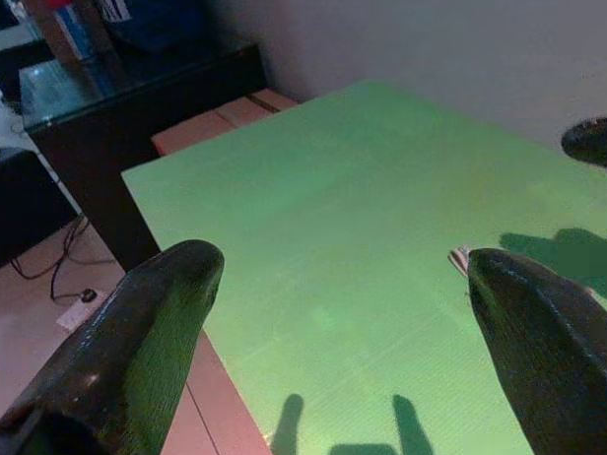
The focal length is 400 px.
Prompt: State how much farther from the camera pixel (227,321) is than pixel (559,297). Answer in cm.
Response: 28.2 cm farther.

Prompt: How far off is pixel (393,326) from whoever took this picture in cm?
Response: Approximately 33.0 cm.

Prompt: For pixel (399,257) and pixel (207,439), which is farther from the camera?
Response: Pixel (207,439) lies farther out.

Prompt: What is the distance between the camera and pixel (415,299) in cm?
Response: It's 34.6 cm away.

Prompt: From the camera, how far is pixel (293,126) in cm?
Response: Maybe 60.1 cm.

Prompt: Tell me the distance between pixel (399,257) and pixel (415,299). Answer in cm.
Response: Around 5.1 cm.

Prompt: What's the length of the vector from pixel (207,439) to pixel (293,126) in cm?
Response: About 62.6 cm apart.

Prompt: Calculate the distance from pixel (227,321) to pixel (393,326). Answer in cm.
Response: roughly 14.4 cm

